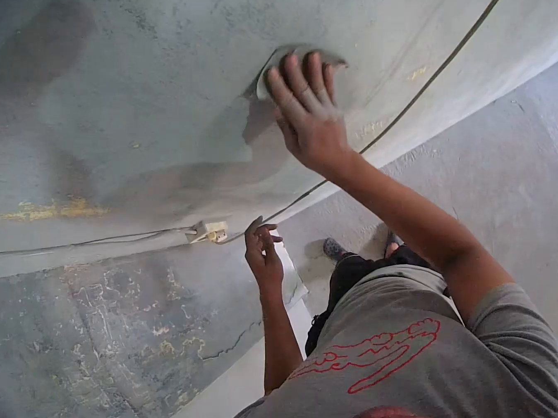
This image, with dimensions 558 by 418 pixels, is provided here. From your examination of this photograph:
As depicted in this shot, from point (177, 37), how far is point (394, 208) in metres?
0.33

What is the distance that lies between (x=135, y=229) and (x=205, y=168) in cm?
24.2

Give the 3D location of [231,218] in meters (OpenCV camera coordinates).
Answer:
(-0.154, 0.032, 0.809)

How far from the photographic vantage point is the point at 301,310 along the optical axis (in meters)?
1.37

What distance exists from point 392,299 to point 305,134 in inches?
11.69

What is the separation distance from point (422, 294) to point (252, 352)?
0.73m

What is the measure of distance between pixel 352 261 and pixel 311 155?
60.6 centimetres

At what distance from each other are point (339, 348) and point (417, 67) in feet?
1.62

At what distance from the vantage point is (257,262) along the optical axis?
0.49 m

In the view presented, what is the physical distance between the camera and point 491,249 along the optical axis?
3.519ft

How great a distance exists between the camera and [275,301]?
0.48m

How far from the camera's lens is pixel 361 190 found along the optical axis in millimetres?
336

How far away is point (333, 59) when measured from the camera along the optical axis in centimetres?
26.4

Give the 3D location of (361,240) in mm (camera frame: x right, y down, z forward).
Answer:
(479, 189, 1433)

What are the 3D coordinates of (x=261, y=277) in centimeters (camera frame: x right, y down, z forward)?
(-3.6, 13.6, 49.0)

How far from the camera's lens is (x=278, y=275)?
1.591 feet

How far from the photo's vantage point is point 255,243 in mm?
491

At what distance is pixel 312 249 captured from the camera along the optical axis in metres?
1.52
